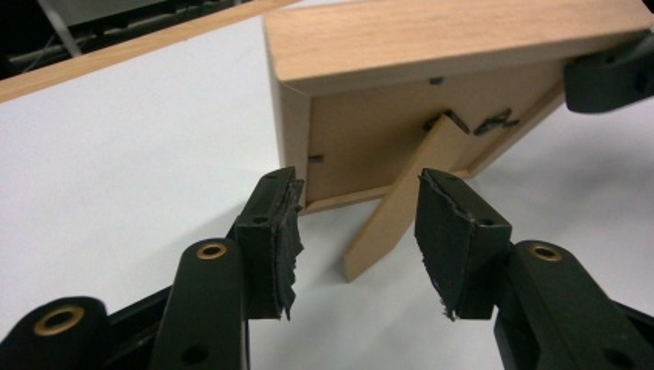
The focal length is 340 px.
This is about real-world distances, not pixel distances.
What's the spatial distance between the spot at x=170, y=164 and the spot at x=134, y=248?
about 0.067 metres
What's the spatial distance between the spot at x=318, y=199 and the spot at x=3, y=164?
about 0.226 metres
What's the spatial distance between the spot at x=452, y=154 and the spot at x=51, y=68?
about 0.431 metres
